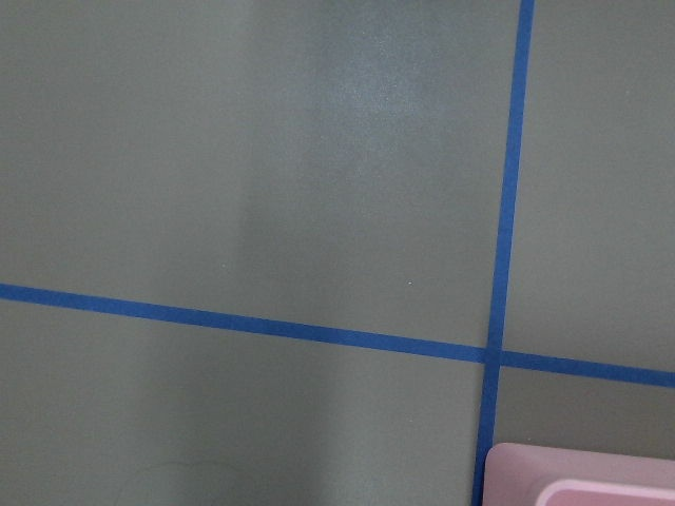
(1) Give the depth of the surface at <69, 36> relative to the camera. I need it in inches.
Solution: The depth is 13.6 inches.
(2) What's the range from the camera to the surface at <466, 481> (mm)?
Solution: 309 millimeters.
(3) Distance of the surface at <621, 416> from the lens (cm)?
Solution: I'd estimate 31.3 centimeters.
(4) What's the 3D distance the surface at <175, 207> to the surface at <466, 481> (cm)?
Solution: approx 26.1 centimeters
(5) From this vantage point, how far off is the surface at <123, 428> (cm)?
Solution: Looks like 31.3 centimeters.
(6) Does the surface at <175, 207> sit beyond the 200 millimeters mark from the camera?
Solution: Yes
